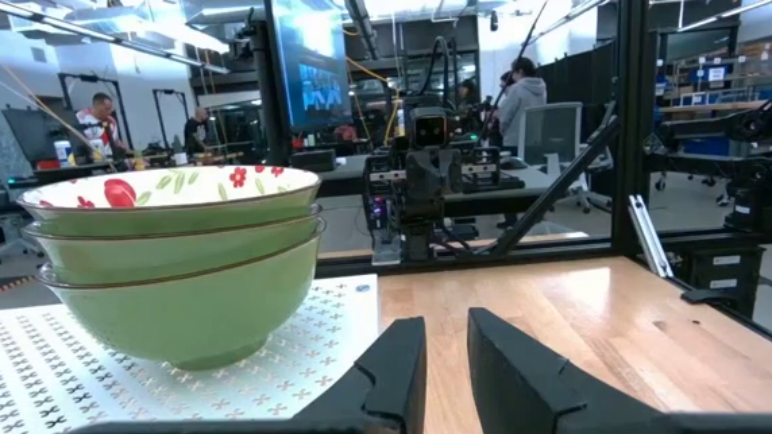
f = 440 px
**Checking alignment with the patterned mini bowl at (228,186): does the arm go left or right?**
left

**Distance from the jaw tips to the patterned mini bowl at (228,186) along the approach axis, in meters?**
0.14

